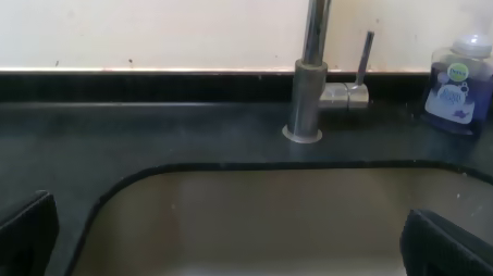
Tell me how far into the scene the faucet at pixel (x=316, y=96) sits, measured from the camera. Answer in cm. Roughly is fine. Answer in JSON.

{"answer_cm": 41}

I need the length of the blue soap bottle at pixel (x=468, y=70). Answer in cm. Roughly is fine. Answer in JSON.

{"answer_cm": 13}

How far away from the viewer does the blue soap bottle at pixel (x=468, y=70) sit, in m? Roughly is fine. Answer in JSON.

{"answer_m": 0.44}

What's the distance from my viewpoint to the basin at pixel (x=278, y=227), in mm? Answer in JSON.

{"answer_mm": 414}

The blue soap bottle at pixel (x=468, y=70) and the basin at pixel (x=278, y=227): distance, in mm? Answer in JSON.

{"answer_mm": 305}

